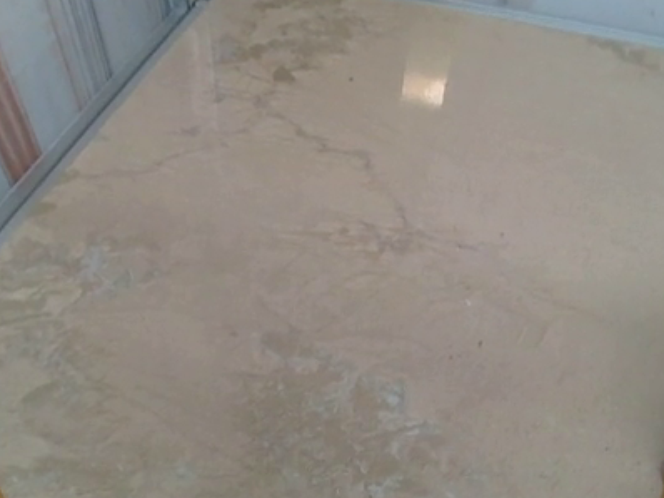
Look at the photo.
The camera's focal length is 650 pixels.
the spot at pixel (528,348) z-depth: 313 mm
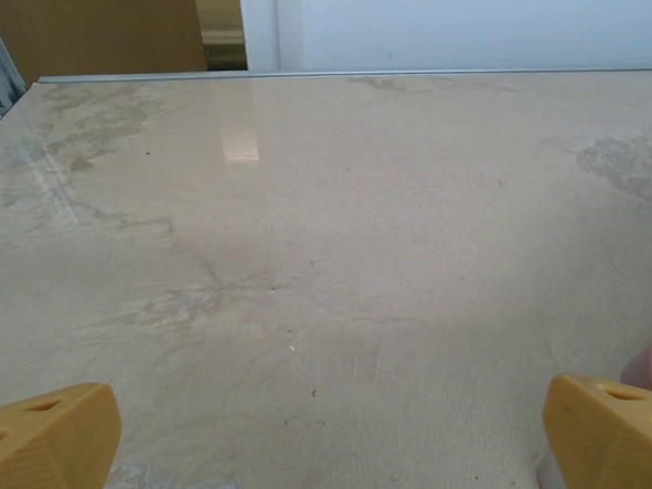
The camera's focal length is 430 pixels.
the spot at pixel (248,404) z-depth: 184 mm
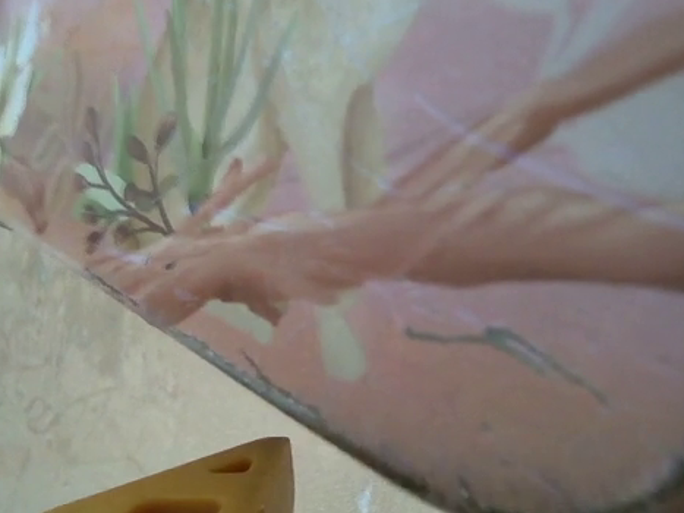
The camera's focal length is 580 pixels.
the spot at pixel (135,475) z-depth: 245 mm
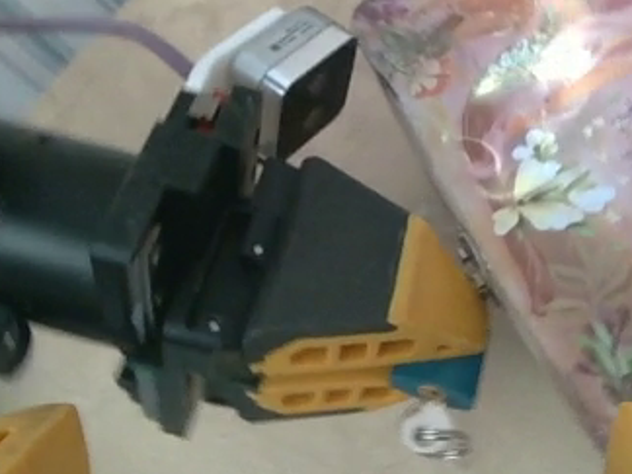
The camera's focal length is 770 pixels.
the spot at pixel (26,155) z-depth: 216 mm
